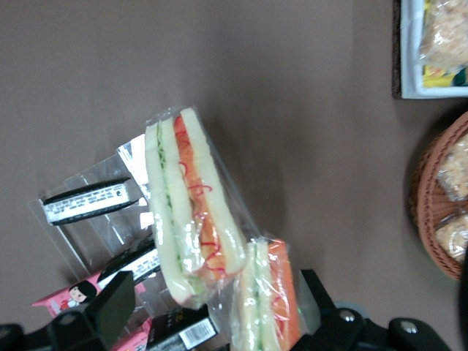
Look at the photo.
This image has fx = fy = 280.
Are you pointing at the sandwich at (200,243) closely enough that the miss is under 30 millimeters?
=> yep
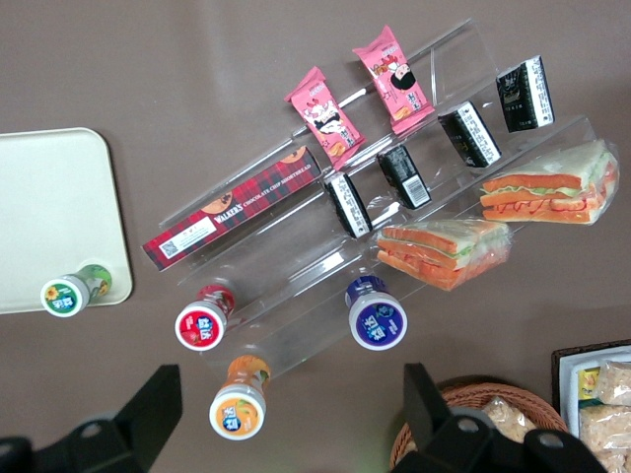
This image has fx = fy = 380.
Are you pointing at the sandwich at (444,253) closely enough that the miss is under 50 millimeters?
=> nope
